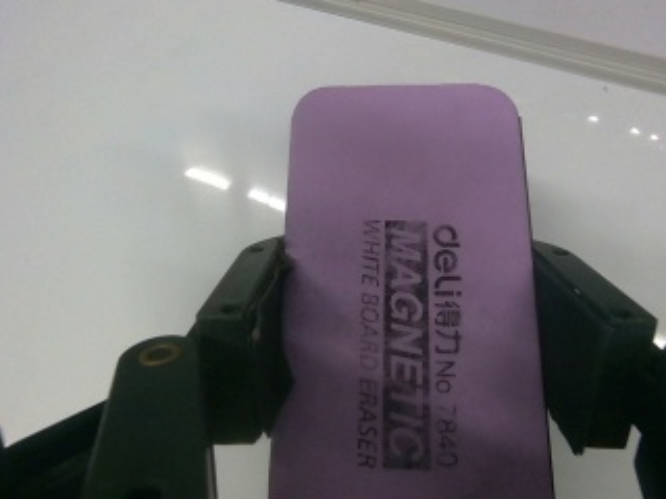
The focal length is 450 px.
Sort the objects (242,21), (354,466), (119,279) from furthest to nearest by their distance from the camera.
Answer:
(242,21) → (119,279) → (354,466)

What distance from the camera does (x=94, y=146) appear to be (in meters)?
0.191

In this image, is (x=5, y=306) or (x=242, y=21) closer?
(x=5, y=306)

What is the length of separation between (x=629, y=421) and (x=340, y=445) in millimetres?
47

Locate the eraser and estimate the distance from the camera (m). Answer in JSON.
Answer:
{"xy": [406, 258], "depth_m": 0.084}

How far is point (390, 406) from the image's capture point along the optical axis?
3.11 inches

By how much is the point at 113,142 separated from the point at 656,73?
0.741 feet

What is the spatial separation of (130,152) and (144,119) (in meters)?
0.017

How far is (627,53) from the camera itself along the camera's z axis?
18.4 centimetres

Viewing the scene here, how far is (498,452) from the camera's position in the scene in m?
0.075

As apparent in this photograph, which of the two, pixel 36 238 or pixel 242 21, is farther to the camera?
pixel 242 21

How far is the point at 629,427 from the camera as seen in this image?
0.068 meters

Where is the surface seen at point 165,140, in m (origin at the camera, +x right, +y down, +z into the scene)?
(-0.068, -0.045, 0.188)

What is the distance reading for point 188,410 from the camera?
0.185 ft

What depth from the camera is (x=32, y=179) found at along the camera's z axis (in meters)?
0.188

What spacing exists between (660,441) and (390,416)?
0.040m

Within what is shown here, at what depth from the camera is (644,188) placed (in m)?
0.160

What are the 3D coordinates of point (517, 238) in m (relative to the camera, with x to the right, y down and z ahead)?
(0.034, -0.002, 0.082)
